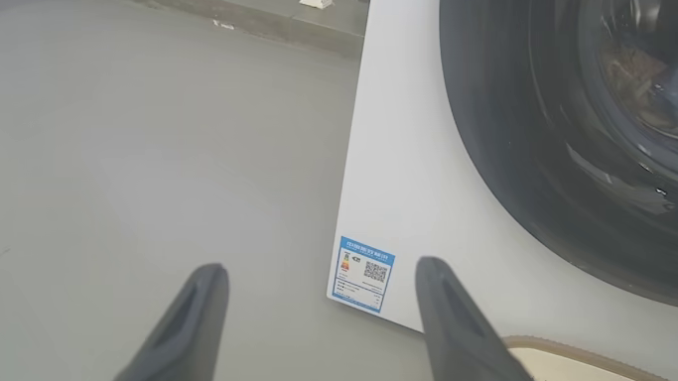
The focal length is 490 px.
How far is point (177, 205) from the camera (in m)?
0.75
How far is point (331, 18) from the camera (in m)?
1.16
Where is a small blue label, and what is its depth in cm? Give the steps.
Position in the image: (363, 263)
Opposite edges: (337, 268), (387, 283)
Span in the image = √((387 − 337)² + (283 − 268)²) = 52 px
Actual span ≈ 6.3 cm
Distance = focal length × actual span ÷ span in the image = 490 × 6.3 ÷ 52 = 59.4 cm
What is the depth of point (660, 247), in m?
0.37
